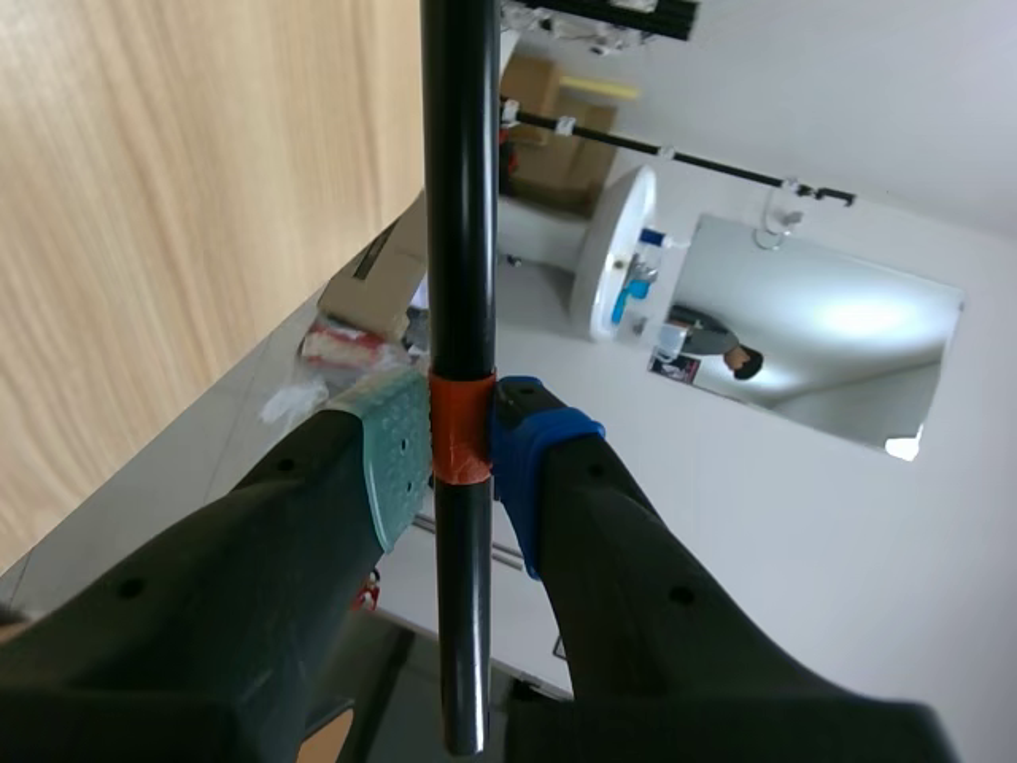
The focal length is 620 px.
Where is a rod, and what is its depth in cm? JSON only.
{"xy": [463, 239], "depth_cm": 10.8}
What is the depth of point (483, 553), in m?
0.135
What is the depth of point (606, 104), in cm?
214.7
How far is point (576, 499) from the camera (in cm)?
8.3
